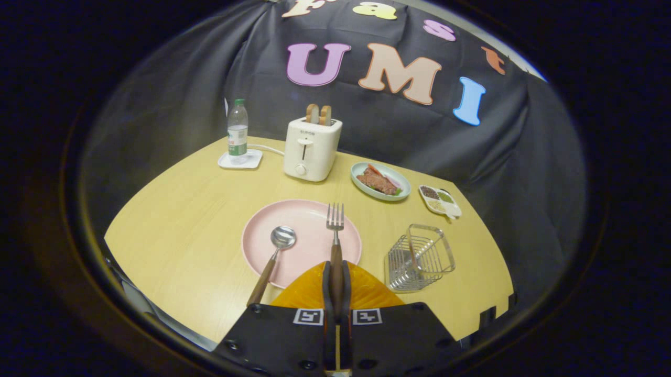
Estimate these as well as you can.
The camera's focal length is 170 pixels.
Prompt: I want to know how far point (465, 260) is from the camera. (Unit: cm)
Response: 31.2 centimeters.

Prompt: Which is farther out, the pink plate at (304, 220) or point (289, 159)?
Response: Point (289, 159).

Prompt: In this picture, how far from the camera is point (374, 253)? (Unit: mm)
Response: 311 millimeters.

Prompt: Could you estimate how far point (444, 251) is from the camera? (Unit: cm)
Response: 32.7 centimeters.

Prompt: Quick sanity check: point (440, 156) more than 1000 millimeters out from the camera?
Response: No.

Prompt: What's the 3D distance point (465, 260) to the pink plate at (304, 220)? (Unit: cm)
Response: 41.0 centimeters.

